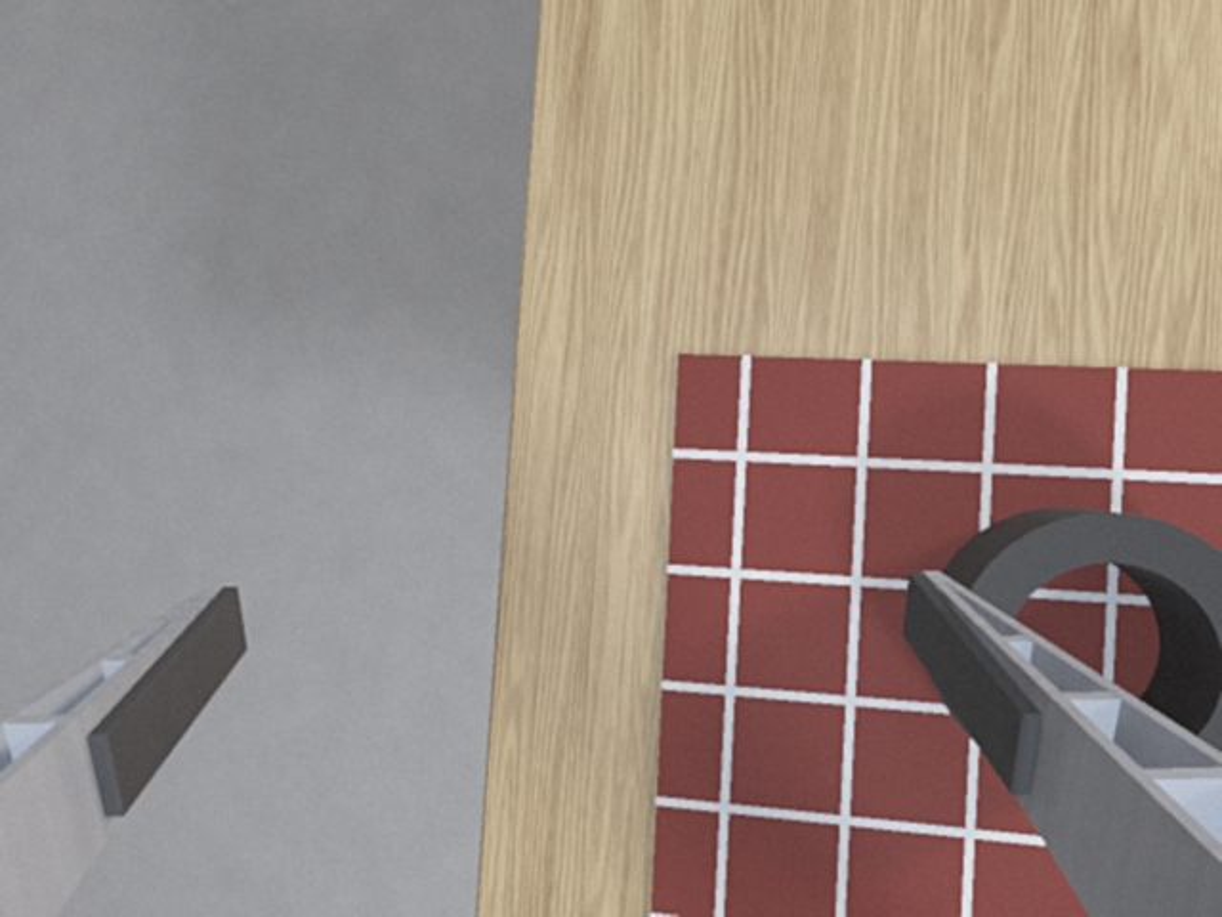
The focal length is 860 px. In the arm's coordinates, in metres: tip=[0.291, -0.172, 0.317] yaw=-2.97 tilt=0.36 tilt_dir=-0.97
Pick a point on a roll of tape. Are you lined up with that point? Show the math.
Roll of tape: at (1165, 585)
Spot straight below the gripper: (674, 521)
Error right in the picture ≈ 0.190 m
Error up in the picture ≈ -0.024 m
Picture right, in the arm's axes = (cos(yaw), sin(yaw)) = (cos(-2.97), sin(-2.97)) = (-0.985, -0.171)
Picture up, in the arm's axes = (-sin(yaw), cos(yaw)) = (0.171, -0.985)
Move = error right × picture right + error up × picture up = 0.190 × (-0.985, -0.171) + (-0.024) × (0.171, -0.985) = (-0.191, -0.009) m
Goal = tip + move = (0.291, -0.172) + (-0.191, -0.009) = (0.100, -0.181) m
Length of the move = √((-0.191)² + (-0.009)²) = 0.191 m
Lined up (within 0.02 m)? 0.191 ≥ 0.02, so no
